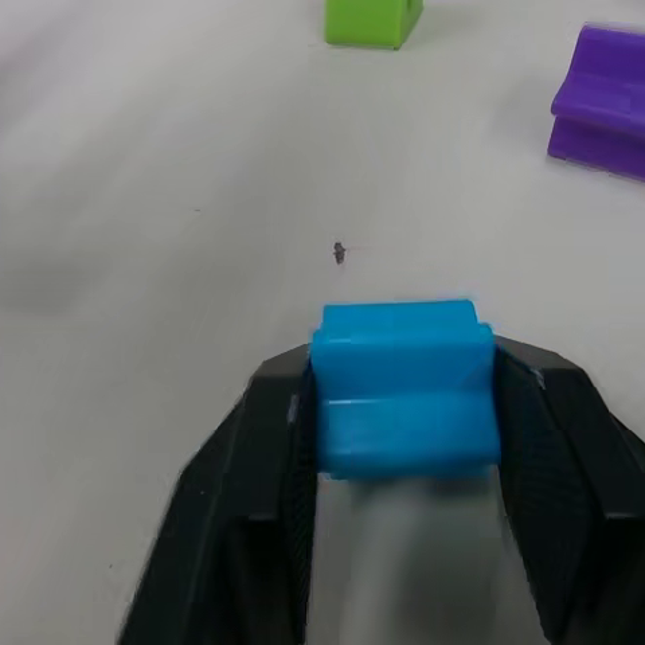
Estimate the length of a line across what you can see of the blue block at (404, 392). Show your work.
Actual size ~ 2.9 cm
Edges: (401, 302), (408, 476)
Size in pixels = sqrt((408 - 401)**2 + (476 - 302)**2) = 174 px
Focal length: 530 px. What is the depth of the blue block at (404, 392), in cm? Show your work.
Depth = focal length * actual size / size in pixels = 530 * 2.9 / 174 = 8.8 cm
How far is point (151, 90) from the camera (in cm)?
19.5
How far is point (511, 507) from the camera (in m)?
0.083
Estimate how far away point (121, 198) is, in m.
0.159
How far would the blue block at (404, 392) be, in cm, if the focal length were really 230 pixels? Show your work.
Depth = focal length * actual size / size in pixels = 230 * 2.9 / 174 = 3.8 cm
